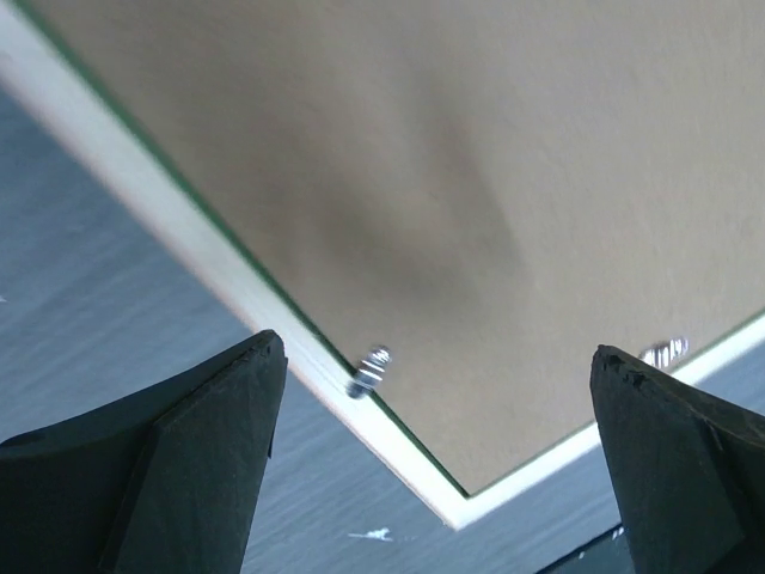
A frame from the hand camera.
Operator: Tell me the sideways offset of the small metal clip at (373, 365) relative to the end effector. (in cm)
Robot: left: 2.5 cm
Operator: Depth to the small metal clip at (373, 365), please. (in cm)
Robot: ~19.2 cm
